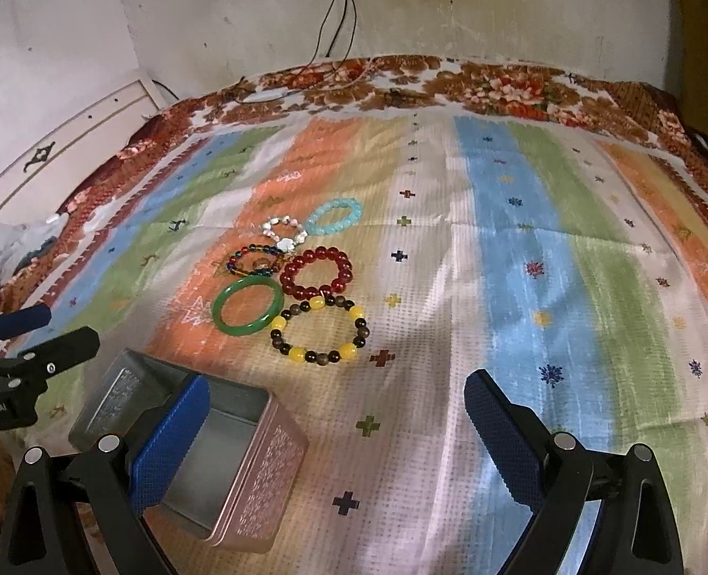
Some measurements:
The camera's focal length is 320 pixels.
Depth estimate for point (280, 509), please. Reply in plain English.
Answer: 156 millimeters or so.
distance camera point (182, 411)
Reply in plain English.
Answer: Roughly 82 millimeters from the viewpoint.
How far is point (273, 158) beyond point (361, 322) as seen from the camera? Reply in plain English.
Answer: Close to 271 millimeters.
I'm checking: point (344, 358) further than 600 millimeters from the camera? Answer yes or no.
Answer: no
